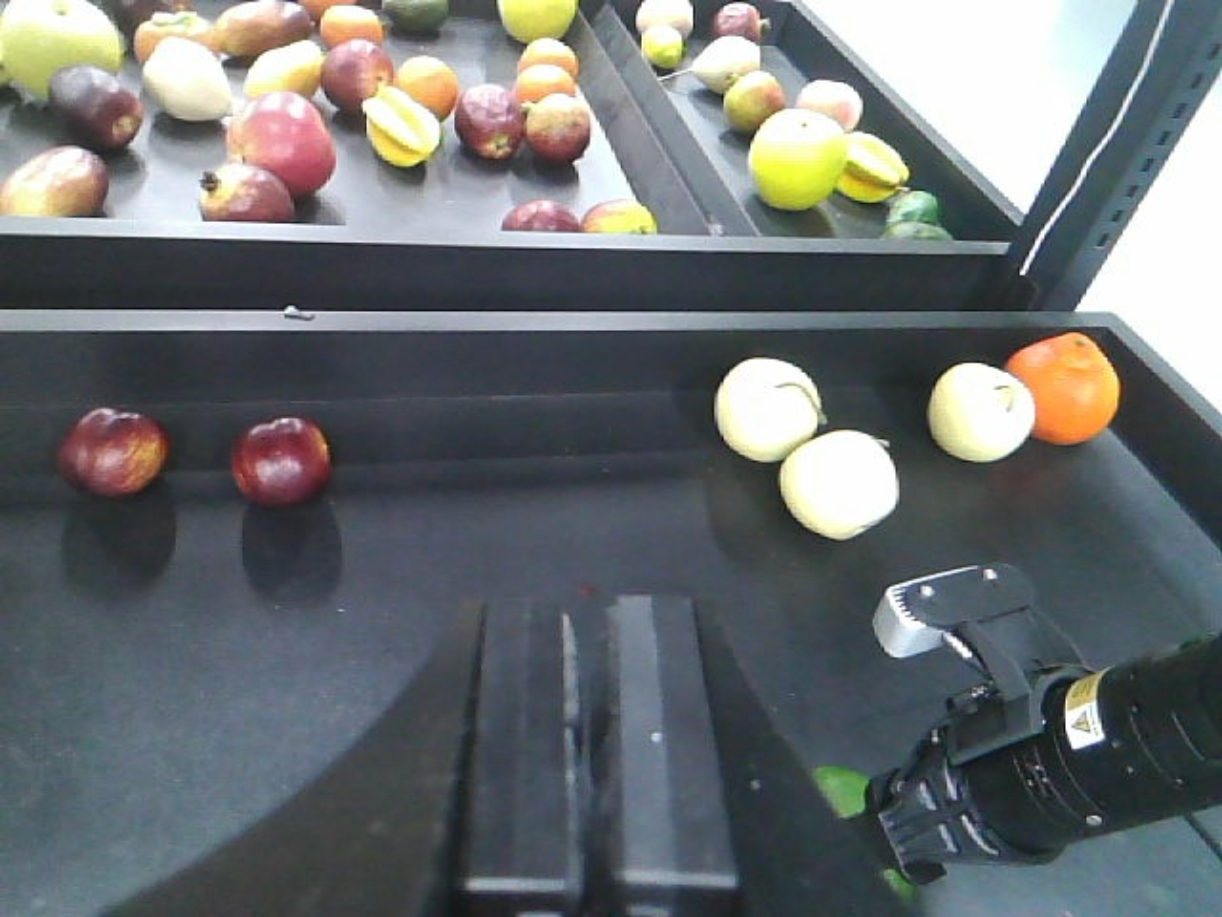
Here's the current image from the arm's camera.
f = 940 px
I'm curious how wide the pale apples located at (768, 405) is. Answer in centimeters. 7.9 cm
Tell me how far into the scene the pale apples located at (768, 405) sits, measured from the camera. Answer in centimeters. 71.1 cm
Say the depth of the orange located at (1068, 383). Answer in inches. 30.8 in
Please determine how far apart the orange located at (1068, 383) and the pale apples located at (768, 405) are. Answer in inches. 10.7 in
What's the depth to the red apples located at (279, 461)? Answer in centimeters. 60.7 cm
